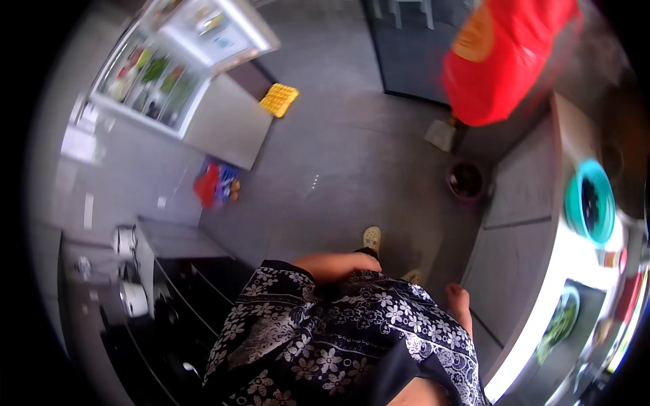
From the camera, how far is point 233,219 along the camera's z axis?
164.1 centimetres

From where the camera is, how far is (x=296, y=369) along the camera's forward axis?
0.426 ft

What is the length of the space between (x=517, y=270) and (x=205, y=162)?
233.0 centimetres

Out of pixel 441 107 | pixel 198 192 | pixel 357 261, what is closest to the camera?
pixel 357 261

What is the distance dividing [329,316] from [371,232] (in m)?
1.023

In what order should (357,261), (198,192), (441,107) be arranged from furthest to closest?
(198,192) → (441,107) → (357,261)

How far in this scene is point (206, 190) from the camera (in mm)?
1638

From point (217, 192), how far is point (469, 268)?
6.501 feet

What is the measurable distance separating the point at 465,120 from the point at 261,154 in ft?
5.202

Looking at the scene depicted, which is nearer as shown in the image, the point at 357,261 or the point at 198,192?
the point at 357,261

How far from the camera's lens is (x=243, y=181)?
68.13 inches

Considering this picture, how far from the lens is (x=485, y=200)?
3.547ft

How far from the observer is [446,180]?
3.601 feet

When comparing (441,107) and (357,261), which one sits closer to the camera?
(357,261)

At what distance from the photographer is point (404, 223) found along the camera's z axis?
1.748 meters

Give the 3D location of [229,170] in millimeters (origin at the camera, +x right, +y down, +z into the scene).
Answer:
(-1050, -283, 1655)

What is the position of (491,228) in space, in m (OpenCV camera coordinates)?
(0.762, 0.139, 0.891)

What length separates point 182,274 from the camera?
84.3 centimetres

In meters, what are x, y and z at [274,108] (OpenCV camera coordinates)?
(-0.616, -0.808, 1.597)

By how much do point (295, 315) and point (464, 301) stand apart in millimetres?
476

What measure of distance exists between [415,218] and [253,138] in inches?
61.33

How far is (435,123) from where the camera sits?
1311 millimetres
